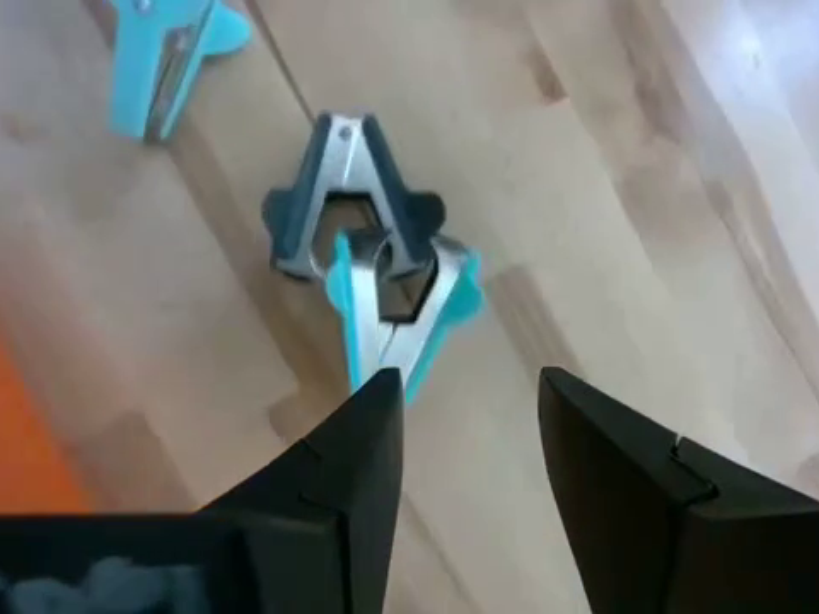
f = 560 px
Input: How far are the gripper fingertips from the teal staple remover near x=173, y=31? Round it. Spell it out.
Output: thirteen centimetres
